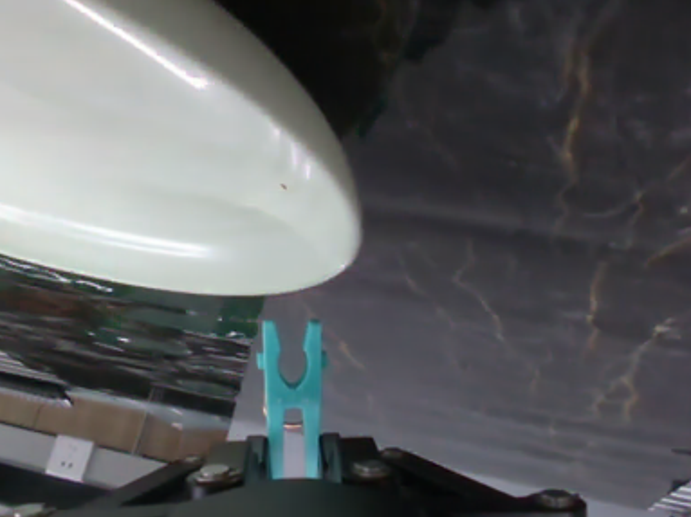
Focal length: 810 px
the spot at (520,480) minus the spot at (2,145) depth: 55 cm
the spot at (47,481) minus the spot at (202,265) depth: 165 cm
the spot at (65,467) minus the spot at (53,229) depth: 156 cm
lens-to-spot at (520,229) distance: 25 cm
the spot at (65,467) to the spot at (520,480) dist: 134 cm
